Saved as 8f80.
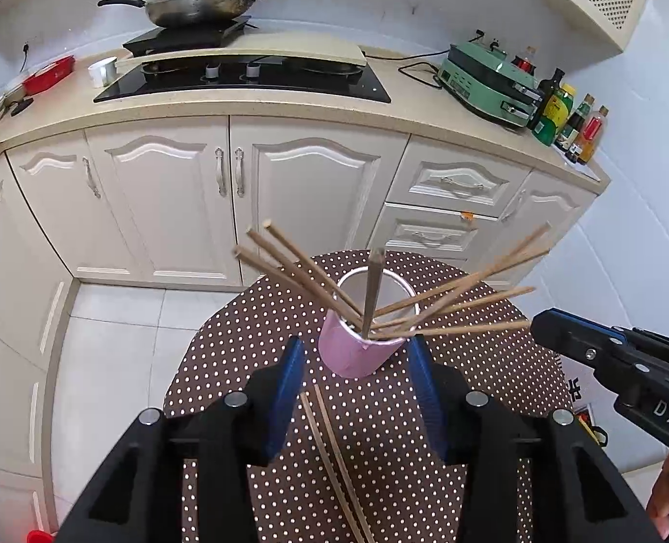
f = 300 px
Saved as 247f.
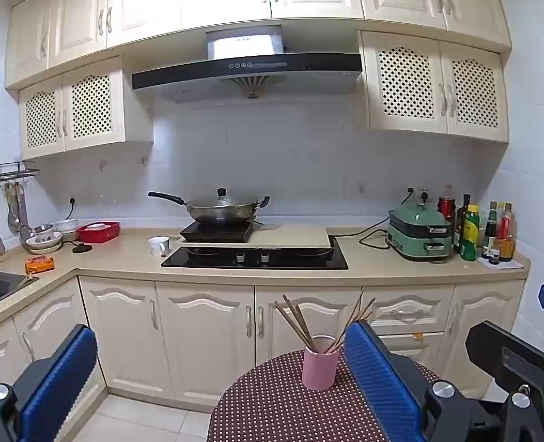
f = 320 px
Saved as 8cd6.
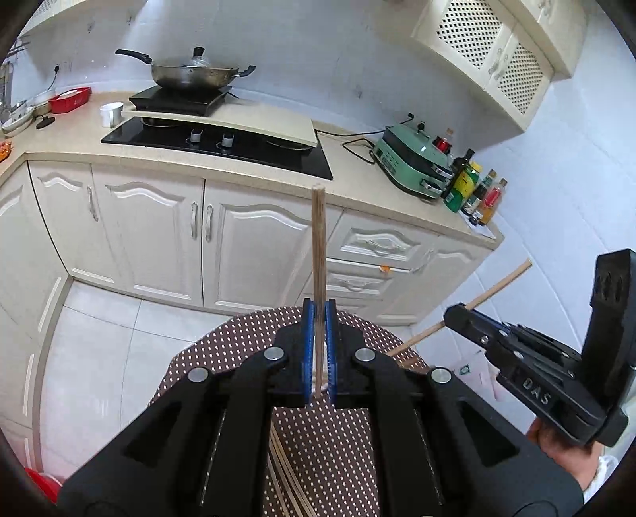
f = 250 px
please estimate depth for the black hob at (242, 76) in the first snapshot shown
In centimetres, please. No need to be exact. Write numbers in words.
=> fifty-six centimetres
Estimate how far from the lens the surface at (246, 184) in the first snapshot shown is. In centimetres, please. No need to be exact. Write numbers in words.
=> sixty-nine centimetres
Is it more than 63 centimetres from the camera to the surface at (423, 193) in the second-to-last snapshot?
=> yes
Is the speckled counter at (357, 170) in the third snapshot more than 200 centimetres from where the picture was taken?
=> no
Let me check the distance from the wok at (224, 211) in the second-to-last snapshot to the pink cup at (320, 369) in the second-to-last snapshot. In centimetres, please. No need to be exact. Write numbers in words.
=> eighty-two centimetres
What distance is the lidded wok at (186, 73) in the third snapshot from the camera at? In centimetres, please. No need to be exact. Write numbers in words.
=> fifty-one centimetres
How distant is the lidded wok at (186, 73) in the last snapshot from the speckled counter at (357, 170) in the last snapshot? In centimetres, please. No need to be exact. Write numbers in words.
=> sixty-six centimetres
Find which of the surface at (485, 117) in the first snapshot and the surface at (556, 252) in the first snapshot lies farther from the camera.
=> the surface at (556, 252) in the first snapshot
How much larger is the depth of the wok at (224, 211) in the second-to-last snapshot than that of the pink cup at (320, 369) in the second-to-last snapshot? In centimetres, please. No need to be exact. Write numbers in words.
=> sixty-seven centimetres
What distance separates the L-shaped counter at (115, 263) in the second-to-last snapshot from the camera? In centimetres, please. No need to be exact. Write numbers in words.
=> one hundred twenty-seven centimetres
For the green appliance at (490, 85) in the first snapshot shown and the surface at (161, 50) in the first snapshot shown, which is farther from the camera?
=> the green appliance at (490, 85) in the first snapshot shown
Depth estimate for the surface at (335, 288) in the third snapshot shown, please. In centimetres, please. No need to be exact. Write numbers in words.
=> ninety-eight centimetres
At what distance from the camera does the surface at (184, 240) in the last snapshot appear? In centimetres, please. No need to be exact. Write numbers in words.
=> seventy-one centimetres
